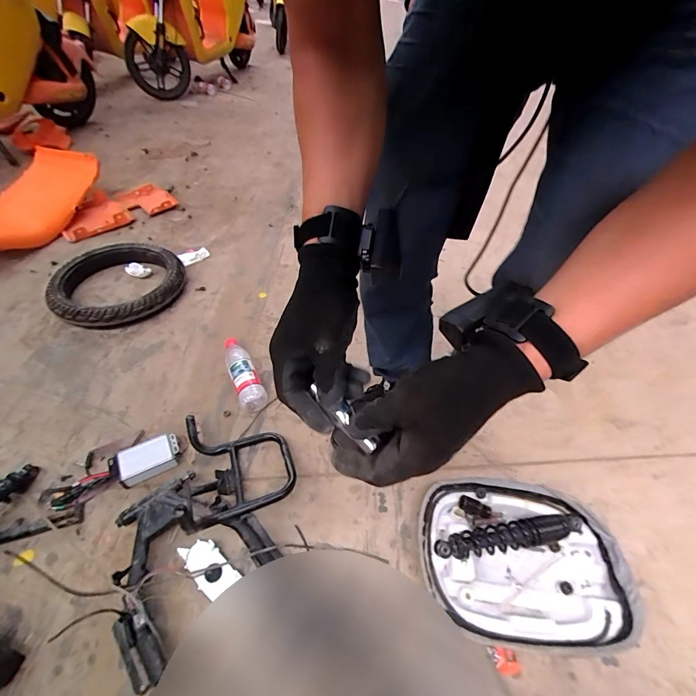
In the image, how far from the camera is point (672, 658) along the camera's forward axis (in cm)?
58.4

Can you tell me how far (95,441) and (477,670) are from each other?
852 mm

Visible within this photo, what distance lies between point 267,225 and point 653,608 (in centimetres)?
149.5

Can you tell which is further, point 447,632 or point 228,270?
point 228,270

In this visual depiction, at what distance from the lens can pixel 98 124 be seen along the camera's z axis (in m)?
2.14

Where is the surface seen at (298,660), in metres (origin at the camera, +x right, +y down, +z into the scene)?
(-0.078, 0.489, 0.560)

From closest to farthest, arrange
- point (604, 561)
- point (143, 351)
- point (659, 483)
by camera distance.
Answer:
1. point (604, 561)
2. point (659, 483)
3. point (143, 351)

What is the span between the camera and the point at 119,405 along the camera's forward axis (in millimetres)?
870

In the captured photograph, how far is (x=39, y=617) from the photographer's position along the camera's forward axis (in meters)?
0.59

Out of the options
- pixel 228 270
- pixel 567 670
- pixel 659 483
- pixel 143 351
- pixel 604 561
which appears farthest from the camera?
pixel 228 270

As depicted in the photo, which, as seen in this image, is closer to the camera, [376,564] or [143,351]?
[376,564]

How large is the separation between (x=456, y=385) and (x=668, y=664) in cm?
72.6

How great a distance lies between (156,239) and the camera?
1.33 m

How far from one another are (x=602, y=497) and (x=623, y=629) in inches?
9.62

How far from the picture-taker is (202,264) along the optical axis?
1247 millimetres

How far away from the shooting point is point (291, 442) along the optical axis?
2.649 ft

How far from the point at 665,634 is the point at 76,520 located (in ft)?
3.50

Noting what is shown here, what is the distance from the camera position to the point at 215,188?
1631 millimetres

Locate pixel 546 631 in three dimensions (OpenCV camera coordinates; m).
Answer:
(0.309, 0.440, 0.557)

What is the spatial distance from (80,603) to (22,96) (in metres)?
2.28

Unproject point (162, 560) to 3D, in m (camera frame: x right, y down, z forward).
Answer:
(-0.341, 0.391, 0.659)

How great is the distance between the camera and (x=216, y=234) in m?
1.37
